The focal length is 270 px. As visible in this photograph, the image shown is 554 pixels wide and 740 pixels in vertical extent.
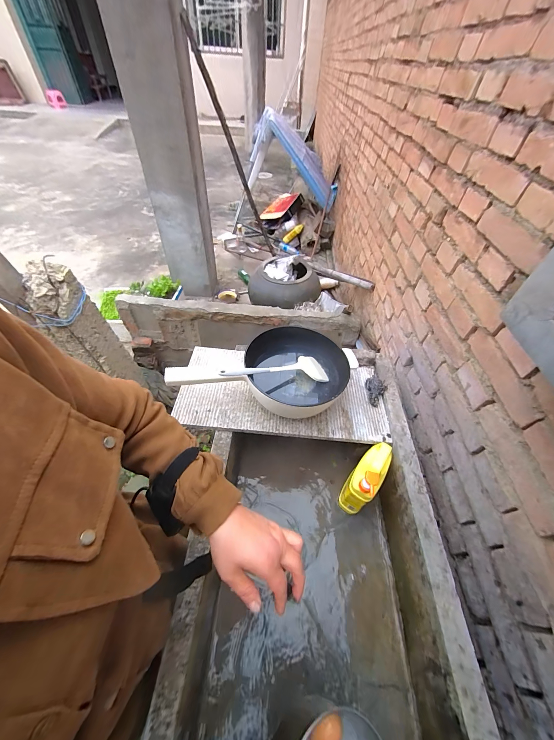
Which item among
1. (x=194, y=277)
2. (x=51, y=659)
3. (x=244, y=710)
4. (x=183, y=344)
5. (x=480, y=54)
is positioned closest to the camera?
(x=51, y=659)

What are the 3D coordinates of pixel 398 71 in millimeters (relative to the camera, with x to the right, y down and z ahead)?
(520, -1274, 1141)

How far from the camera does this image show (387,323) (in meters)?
1.09

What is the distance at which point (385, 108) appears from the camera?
127.1cm

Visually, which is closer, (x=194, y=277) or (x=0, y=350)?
(x=0, y=350)

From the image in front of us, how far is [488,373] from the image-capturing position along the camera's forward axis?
1.881 feet

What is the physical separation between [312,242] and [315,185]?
1.426 feet

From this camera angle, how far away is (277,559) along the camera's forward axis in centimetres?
32.5

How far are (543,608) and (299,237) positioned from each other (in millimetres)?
2483

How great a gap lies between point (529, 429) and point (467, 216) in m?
0.52

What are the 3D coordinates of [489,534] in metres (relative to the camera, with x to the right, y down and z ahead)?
(0.430, 0.333, 0.540)

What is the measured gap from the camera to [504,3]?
0.59 metres

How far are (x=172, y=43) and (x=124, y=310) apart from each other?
118.8 cm

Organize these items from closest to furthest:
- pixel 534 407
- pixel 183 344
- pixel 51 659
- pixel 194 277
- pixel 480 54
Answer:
pixel 51 659
pixel 534 407
pixel 480 54
pixel 183 344
pixel 194 277

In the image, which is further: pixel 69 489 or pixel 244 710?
pixel 244 710

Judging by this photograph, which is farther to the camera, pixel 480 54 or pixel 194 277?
pixel 194 277

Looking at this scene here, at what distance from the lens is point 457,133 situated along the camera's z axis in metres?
0.72

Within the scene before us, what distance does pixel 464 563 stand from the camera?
600 mm

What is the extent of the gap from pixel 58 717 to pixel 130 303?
1339mm

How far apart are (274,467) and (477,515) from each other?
0.53 m

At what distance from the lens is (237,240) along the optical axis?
242.3cm

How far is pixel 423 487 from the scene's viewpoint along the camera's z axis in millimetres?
618

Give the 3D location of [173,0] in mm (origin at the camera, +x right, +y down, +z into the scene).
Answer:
(-427, -1521, 1099)
